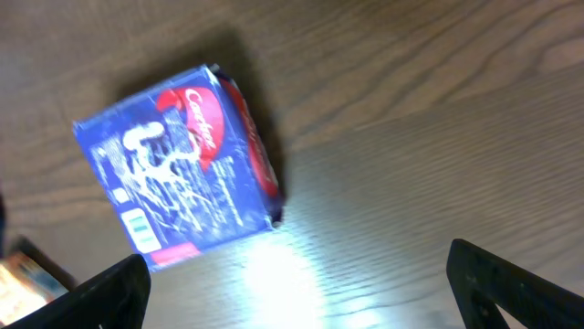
- Does the direction the gripper faces take it within 4 centimeters of the pink-and-purple packet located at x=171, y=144? (yes/no)
- no
- find the forward offset of the pink-and-purple packet from the fingertips along the gripper's pointing direction
Use centimeters.
- The forward offset of the pink-and-purple packet from the gripper's fingertips along the gripper's pointing direction is 11.6 centimeters.
